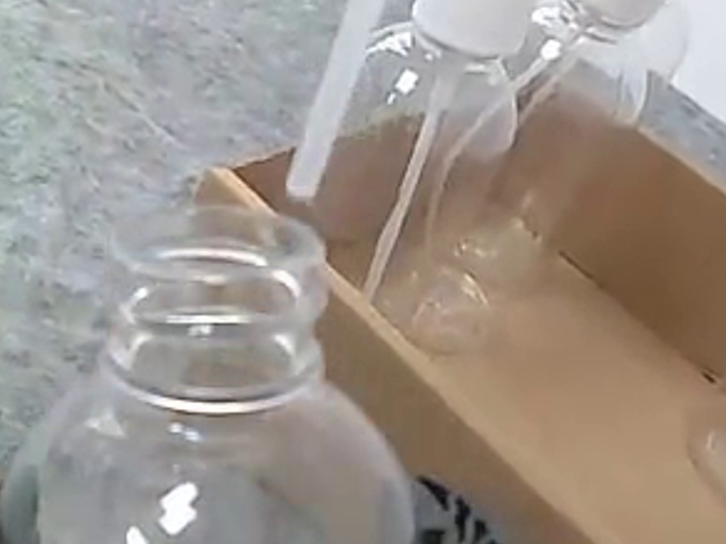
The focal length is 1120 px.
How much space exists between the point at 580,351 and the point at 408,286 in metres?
0.057

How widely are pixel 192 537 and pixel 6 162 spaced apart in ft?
0.771

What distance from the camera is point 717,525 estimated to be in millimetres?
314

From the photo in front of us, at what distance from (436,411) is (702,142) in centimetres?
29.3

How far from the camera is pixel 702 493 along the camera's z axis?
1.054ft

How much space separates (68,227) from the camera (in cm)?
30.4

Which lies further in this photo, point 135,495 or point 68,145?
point 68,145

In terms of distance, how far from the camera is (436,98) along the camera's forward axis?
0.785 feet

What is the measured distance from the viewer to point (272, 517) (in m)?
0.105

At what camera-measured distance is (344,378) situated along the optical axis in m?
0.243

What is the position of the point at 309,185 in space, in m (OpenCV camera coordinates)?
(-0.013, -0.022, 0.283)

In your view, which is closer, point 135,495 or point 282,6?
point 135,495

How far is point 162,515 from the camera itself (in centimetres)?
10.4

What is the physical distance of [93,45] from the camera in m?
0.373

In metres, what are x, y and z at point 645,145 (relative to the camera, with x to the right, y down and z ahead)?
(0.084, -0.038, 0.349)

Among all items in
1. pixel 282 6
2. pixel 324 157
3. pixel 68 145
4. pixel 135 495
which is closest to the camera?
pixel 135 495

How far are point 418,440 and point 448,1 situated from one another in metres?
0.089

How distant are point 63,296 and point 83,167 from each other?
55mm

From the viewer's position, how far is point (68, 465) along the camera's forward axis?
108 millimetres

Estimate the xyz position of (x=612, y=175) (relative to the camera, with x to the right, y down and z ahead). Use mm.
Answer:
(76, -30, 357)

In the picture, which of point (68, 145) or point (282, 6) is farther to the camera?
point (282, 6)

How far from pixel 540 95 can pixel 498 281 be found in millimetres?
81

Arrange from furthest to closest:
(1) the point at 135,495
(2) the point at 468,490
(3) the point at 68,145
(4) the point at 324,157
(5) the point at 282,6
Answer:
(5) the point at 282,6
(3) the point at 68,145
(4) the point at 324,157
(2) the point at 468,490
(1) the point at 135,495
